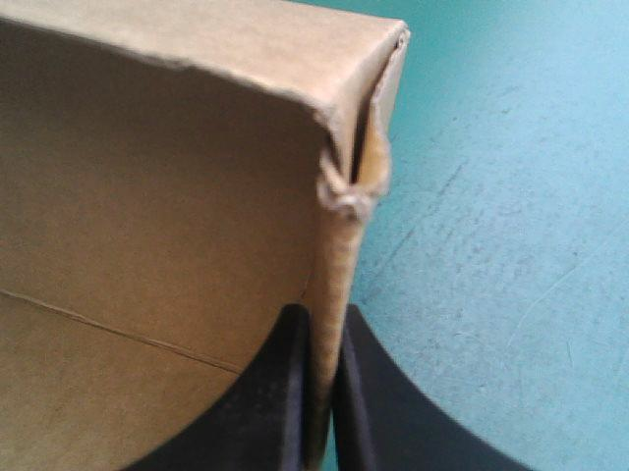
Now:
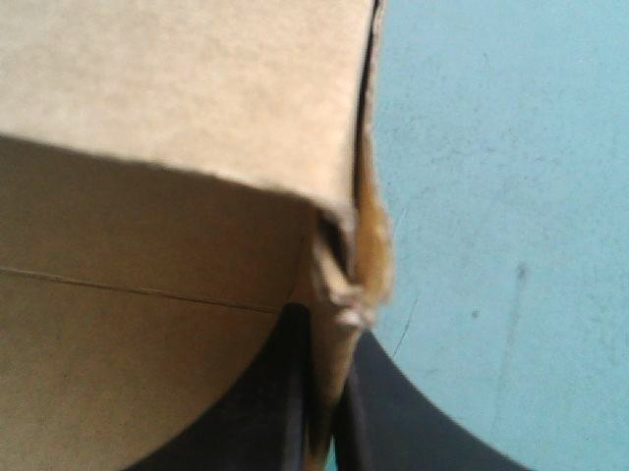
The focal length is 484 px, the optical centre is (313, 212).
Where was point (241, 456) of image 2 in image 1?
on the gripper
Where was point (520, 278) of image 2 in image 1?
out of view
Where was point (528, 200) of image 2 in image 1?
out of view
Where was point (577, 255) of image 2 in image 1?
out of view
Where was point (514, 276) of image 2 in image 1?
out of view
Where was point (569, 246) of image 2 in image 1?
out of view
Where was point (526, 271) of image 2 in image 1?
out of view
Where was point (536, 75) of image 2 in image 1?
out of view
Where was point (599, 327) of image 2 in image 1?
out of view
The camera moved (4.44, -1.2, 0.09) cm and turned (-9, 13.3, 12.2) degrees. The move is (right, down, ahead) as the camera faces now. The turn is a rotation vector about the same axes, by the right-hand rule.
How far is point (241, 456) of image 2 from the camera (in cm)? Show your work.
In image 1: it moves with the camera, so can't triangulate
Depth ≈ 6.2 cm
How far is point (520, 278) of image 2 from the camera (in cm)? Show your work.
In image 1: out of view, so can't triangulate
Depth ≈ 27.2 cm
